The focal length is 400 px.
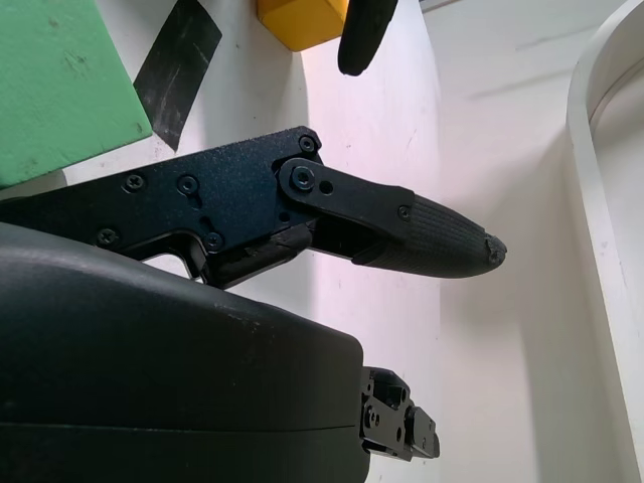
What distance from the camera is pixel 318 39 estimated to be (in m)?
0.267

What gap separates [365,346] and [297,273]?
0.406 ft

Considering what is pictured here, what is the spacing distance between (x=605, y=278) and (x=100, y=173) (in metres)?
0.703

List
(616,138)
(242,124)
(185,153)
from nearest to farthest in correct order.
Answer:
1. (185,153)
2. (242,124)
3. (616,138)

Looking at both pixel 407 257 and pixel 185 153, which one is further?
pixel 185 153

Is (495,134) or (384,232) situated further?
(495,134)

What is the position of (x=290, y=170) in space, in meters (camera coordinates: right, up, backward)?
(-0.009, 0.016, -0.088)

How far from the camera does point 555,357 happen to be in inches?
28.41

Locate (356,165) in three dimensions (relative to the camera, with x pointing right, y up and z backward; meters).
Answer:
(0.025, 0.072, -0.369)

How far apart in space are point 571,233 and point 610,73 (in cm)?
35.3

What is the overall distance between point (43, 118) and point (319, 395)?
0.084 metres

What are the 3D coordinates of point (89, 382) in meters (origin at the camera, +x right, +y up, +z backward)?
(-0.031, -0.018, -0.050)

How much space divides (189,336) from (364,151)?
0.351m

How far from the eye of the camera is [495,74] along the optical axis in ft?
3.145

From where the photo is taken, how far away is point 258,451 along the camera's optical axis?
0.219ft

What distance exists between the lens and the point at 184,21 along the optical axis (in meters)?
0.190

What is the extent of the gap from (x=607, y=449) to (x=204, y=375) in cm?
82.1

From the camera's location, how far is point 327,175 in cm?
9.1

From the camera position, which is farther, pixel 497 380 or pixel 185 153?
pixel 497 380

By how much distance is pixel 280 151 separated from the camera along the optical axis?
0.297 ft

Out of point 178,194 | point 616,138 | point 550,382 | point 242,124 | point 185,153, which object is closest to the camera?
point 178,194

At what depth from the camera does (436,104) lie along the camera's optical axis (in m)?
0.757

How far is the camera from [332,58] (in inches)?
13.58
